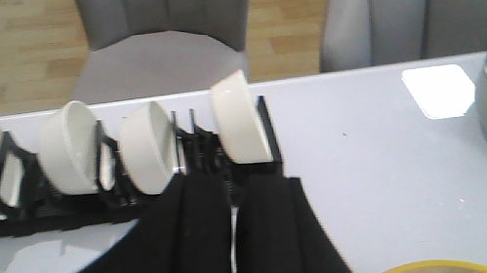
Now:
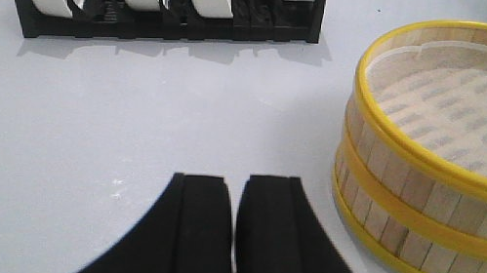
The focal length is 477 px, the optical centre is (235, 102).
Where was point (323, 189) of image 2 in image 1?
out of view
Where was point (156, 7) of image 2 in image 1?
[93, 191]
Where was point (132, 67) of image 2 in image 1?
out of view
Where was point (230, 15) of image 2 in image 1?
hidden
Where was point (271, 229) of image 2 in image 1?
on the gripper
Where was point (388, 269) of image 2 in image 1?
out of view
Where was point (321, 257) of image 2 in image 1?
on the gripper
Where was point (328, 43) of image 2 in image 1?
hidden
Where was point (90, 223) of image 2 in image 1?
out of view
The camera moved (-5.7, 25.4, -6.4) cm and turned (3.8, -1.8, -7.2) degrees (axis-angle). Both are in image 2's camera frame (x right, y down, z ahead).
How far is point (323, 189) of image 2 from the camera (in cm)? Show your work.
Match in image 1: out of view, so can't triangulate
Estimated depth ~ 46.2 cm
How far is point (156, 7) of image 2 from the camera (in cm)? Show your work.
Match in image 1: (93, 191)
Lens distortion: small
Without the rotation = (93, 191) rotated by (-3.8, 1.8, 7.2) degrees = (95, 205)
Parallax in y = 205 - 7 = 198 px
Pixels from centre = 205 - 102 = 103 px
Depth = (focal length * move down - pixels from centre * move ahead) / parallax = (477 * 25.4 - 103 * (-6.4)) / 198 = (12115.8 - (-659.2)) / 198 = 12775 / 198 = 64.5 cm
